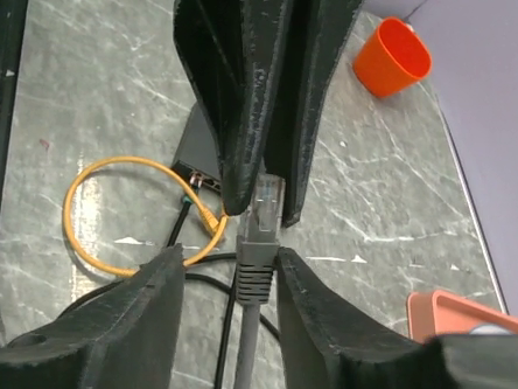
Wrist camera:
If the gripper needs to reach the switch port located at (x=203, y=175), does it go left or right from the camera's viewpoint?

left

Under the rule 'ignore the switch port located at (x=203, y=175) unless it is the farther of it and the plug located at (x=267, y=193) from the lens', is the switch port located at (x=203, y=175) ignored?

no

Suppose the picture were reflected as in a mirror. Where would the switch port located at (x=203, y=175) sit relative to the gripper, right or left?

right

